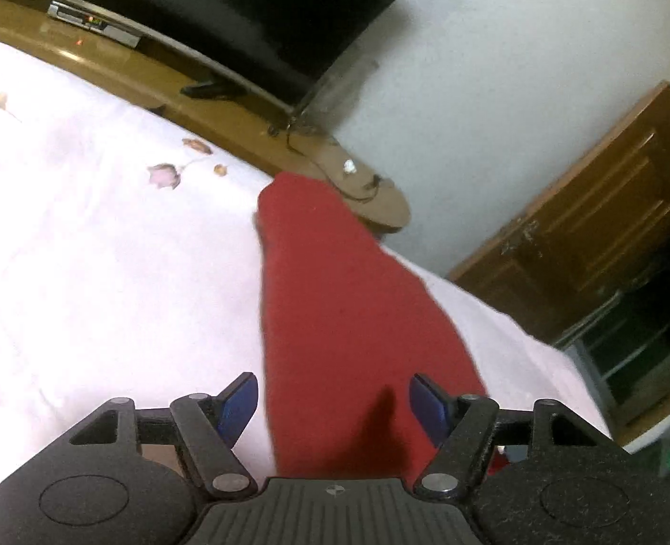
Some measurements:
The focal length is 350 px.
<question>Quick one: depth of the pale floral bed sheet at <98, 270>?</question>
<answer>15.3 cm</answer>
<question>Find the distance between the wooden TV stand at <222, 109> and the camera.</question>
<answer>63.2 cm</answer>
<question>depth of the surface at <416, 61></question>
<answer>89.6 cm</answer>
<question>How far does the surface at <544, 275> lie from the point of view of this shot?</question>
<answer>136.9 cm</answer>
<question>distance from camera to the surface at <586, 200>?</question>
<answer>114.0 cm</answer>
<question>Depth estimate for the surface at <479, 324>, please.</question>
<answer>51.7 cm</answer>
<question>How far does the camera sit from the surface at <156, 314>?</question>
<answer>16.8 cm</answer>
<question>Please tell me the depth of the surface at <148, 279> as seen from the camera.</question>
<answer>17.8 cm</answer>
